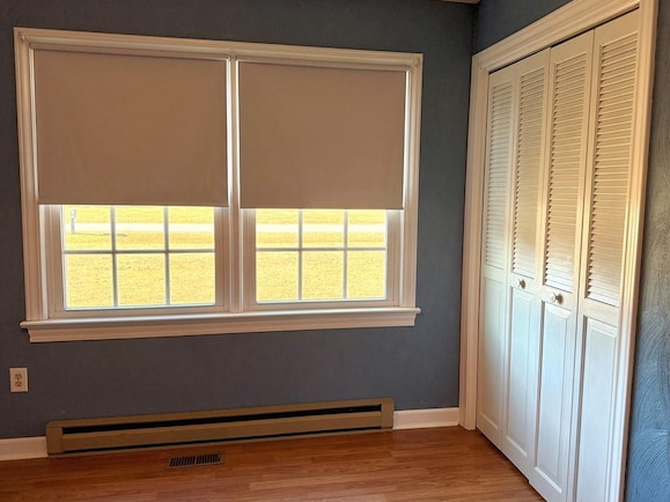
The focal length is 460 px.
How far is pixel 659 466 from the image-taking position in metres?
1.50

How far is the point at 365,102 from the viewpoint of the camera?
2.50m

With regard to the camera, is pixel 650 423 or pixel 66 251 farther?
pixel 66 251

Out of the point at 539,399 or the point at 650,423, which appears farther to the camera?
the point at 539,399

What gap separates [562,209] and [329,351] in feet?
4.69

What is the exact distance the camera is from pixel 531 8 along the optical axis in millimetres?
2076

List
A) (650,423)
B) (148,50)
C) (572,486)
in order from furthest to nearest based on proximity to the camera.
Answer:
(148,50), (572,486), (650,423)

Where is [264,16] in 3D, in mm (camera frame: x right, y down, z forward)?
(-365, -1213, 2369)

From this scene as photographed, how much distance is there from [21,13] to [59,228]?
1.03 m

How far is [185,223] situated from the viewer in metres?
2.47

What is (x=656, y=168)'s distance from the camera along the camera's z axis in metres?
1.48

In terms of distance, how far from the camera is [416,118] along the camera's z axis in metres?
2.55

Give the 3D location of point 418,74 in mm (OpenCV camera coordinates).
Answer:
(462, -979, 2526)

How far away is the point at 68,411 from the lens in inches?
95.9

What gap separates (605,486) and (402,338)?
48.0 inches

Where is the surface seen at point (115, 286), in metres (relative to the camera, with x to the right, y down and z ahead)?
(-1.16, 0.19, 2.46)

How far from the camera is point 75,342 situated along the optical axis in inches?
94.8

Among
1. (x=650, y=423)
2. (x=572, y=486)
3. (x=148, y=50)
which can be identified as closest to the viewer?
(x=650, y=423)

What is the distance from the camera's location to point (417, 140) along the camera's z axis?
8.41 ft

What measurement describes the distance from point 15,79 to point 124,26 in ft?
1.87

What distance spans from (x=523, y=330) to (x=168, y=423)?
75.3 inches

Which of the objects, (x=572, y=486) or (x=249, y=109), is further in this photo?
(x=249, y=109)

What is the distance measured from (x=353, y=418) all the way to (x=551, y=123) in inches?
73.1
